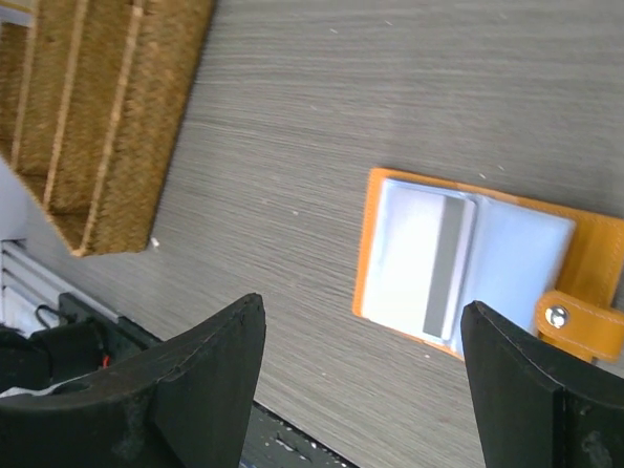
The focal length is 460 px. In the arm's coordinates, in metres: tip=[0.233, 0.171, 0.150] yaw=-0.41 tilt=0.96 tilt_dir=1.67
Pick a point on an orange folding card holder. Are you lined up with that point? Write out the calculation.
Orange folding card holder: at (593, 335)
Spot straight below the gripper: (492, 270)
Error right in the picture ≈ 0.055 m
Error up in the picture ≈ -0.023 m
Picture right, in the arm's axes = (cos(yaw), sin(yaw)) = (cos(-0.41), sin(-0.41)) = (0.917, -0.399)
Picture up, in the arm's axes = (-sin(yaw), cos(yaw)) = (0.399, 0.917)
Move = error right * picture right + error up * picture up = 0.055 * (0.917, -0.399) + (-0.023) * (0.399, 0.917) = (0.041, -0.043) m
Goal = tip + move = (0.233, 0.171) + (0.041, -0.043) = (0.274, 0.128) m
Length of the move = sqrt(0.041^2 + (-0.043)^2) = 0.059 m
Lined up (within 0.02 m)? 0.059 >= 0.02, so no
